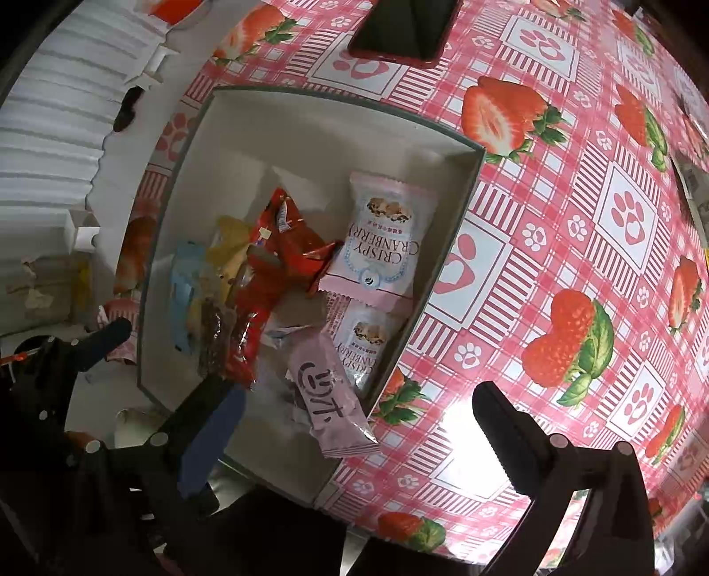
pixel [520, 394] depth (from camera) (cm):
20.2
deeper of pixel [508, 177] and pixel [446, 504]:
pixel [446, 504]
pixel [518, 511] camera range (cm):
21.7
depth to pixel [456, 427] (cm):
21.9
